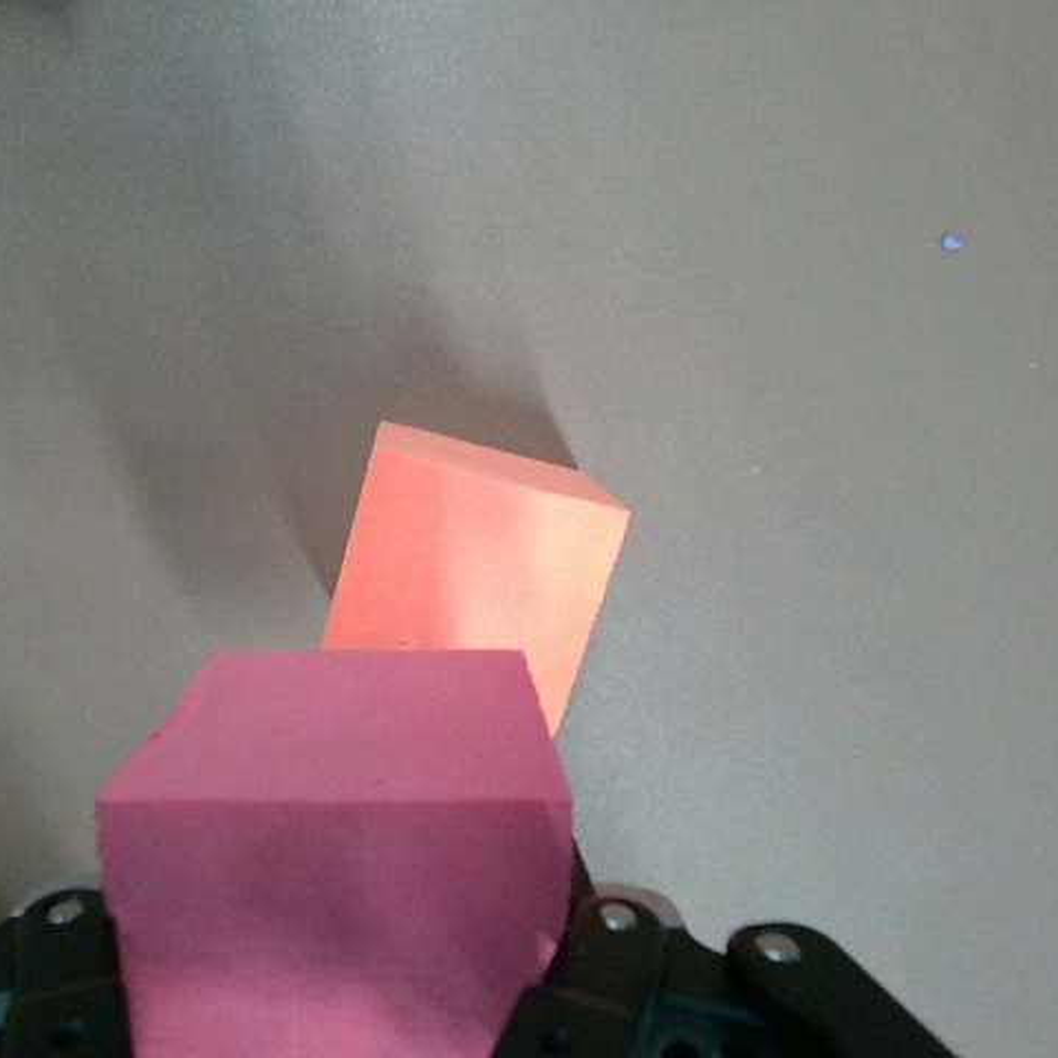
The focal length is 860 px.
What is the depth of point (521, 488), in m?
0.195
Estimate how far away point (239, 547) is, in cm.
25.7
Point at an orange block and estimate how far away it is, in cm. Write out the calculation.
Pixel: (483, 549)
Endpoints: (354, 529), (596, 611)
Apparent size = √((596 - 354)² + (611 - 529)²) = 256 px
True size ≈ 6.0 cm
Distance from the camera = focal length × true size / apparent size = 860 × 6.0 / 256 = 20.2 cm
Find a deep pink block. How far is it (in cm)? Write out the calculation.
Pixel: (336, 847)
Endpoints: (102, 854), (571, 854)
Apparent size = 571 - 102 = 469 px
True size ≈ 6.0 cm
Distance from the camera = focal length × true size / apparent size = 860 × 6.0 / 469 = 11.0 cm
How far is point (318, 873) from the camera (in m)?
0.110
